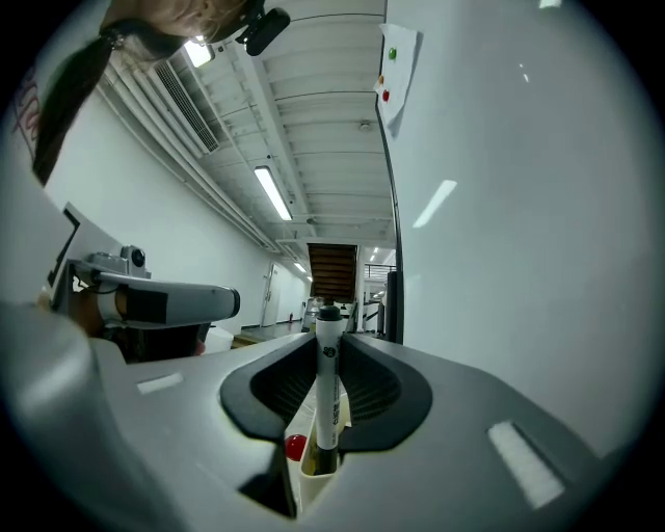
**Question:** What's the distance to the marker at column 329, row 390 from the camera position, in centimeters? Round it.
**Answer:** 10 cm

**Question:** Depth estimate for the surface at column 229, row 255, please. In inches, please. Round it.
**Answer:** 105 in

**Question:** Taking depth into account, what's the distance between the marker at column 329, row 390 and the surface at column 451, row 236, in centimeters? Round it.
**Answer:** 15 cm

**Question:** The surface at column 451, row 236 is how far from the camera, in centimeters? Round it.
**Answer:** 10 cm

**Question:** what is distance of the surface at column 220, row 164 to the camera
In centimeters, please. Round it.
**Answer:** 172 cm

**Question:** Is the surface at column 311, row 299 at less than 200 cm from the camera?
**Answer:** no

